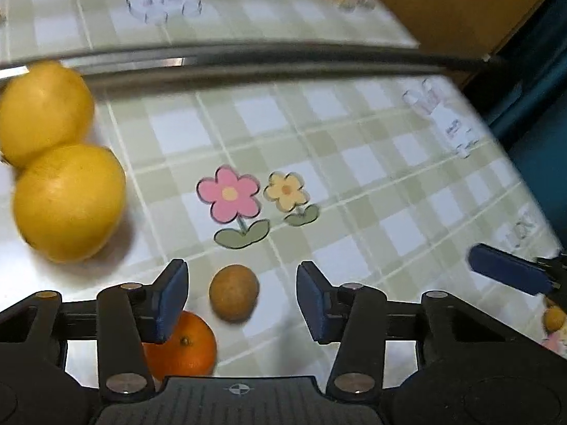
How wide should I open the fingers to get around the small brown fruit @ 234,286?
Roughly 2.2 centimeters

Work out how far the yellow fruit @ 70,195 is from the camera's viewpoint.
Roughly 14.6 centimeters

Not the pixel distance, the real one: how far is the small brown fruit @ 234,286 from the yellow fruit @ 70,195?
Roughly 8.1 centimeters

